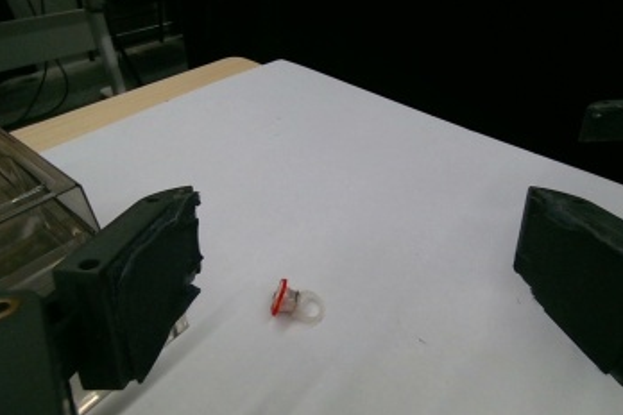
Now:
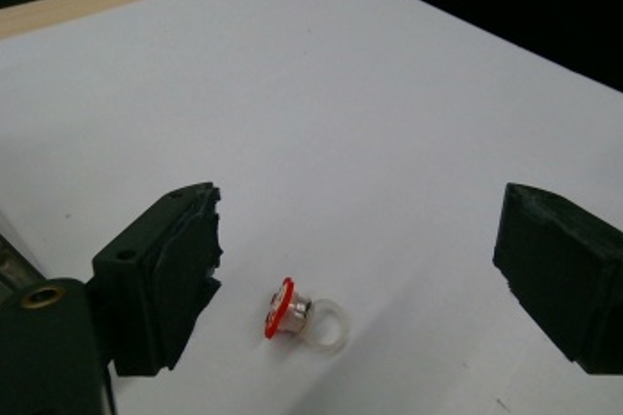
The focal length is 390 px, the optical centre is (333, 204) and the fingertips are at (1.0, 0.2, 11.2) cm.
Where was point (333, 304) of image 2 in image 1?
[314, 295]
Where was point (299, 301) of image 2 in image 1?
[291, 292]
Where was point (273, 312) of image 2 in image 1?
[275, 299]
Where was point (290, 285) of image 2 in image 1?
[285, 282]
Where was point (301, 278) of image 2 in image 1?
[294, 279]
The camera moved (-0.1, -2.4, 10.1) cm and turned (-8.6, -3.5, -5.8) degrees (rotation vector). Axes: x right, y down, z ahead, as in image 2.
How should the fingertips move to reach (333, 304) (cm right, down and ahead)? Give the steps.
Match in image 1: (314, 295)
Lens distortion: small
Without the rotation = (314, 295) rotated by (8.6, 3.5, 5.8) degrees = (332, 234)
Shift in y = 234 - 304 = -70 px
Pixels from centre = 234 - 204 = 30 px
Depth = (focal length × move down - pixels from centre × move ahead) / shift = (390 × (-2.4) - 30 × 10.1) / (-70) = (-936 - 303) / (-70) = -1239 / (-70) = 17.7 cm
Right of the camera = (x - centre x) × depth / focal length = (333 - 333) × 17.7 / 390 = 0.0 cm
Down from the camera = (y - centre y) × depth / focal length = (304 - 204) × 17.7 / 390 = 4.5 cm
From the fingertips = (right, down, depth) - fingertips = (0.0, 4.5, 17.7) - (1.0, 0.2, 11.2) = (-1.0, 4.3, 6.5) cm
Between the fingers? no
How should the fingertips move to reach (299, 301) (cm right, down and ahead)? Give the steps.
Match in image 1: (291, 292)
Lens distortion: small
Without the rotation = (291, 292) rotated by (8.6, 3.5, 5.8) degrees = (310, 229)
Shift in y = 229 - 301 = -72 px
Pixels from centre = 229 - 204 = 25 px
Depth = (focal length × move down - pixels from centre × move ahead) / shift = (390 × (-2.4) - 25 × 10.1) / (-72) = (-936 - 252.5) / (-72) = -1188.5 / (-72) = 16.5 cm
Right of the camera = (x - centre x) × depth / focal length = (299 - 333) × 16.5 / 390 = -1.4 cm
Down from the camera = (y - centre y) × depth / focal length = (301 - 204) × 16.5 / 390 = 4.1 cm
From the fingertips = (right, down, depth) - fingertips = (-1.4, 4.1, 16.5) - (1.0, 0.2, 11.2) = (-2.4, 3.9, 5.3) cm
Between the fingers? no
